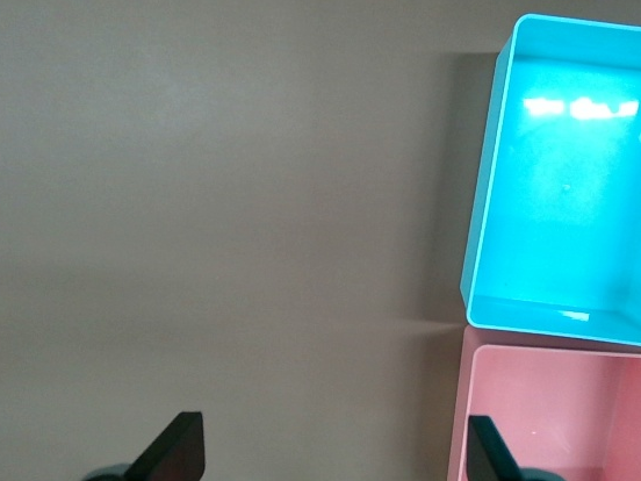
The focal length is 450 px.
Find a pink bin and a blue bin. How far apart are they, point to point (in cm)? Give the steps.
Pink bin: at (587, 416), depth: about 59.6 cm
Blue bin: at (612, 120), depth: about 52.3 cm
Gap across the image: about 37.3 cm
Depth gap = 59.6 - 52.3 = 7.3 cm
Straight-line distance = sqrt(gap across the image^2 + depth gap^2) = sqrt(37.3^2 + 7.3^2) = 38.0 cm
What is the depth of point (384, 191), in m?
0.533
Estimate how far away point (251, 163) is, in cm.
52.9
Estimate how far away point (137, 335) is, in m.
0.581
